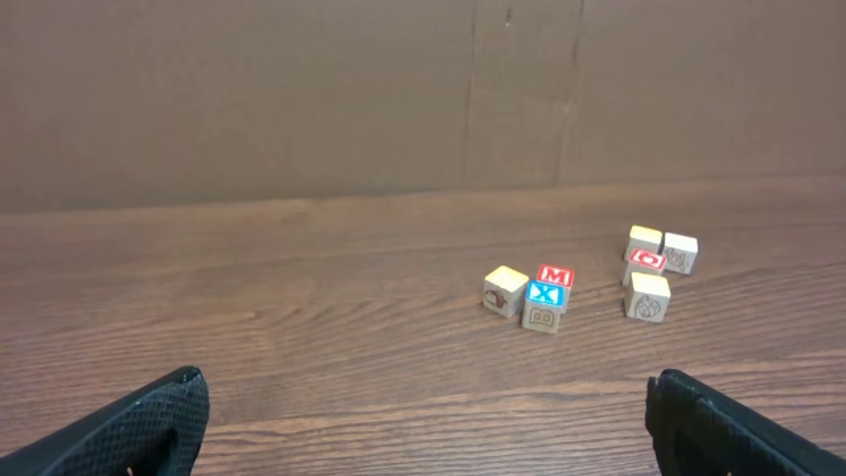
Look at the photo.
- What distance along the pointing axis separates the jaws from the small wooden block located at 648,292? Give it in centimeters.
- Approximately 24.2 cm.
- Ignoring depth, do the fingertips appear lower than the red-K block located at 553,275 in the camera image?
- Yes.
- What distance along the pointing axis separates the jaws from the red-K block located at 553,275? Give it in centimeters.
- Approximately 26.6 cm.
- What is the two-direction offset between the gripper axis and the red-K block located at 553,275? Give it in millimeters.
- To line the gripper up with the red-K block located at 553,275 in its own frame, it should move 117 mm right and 130 mm down.
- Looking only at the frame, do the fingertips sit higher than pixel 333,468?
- Yes.
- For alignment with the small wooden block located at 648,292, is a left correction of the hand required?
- No.
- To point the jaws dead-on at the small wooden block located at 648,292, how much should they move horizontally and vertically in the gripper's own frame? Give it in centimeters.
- In the gripper frame, pointing the fingers straight at the small wooden block located at 648,292 calls for a shift of 19.3 cm right and 13.2 cm down.
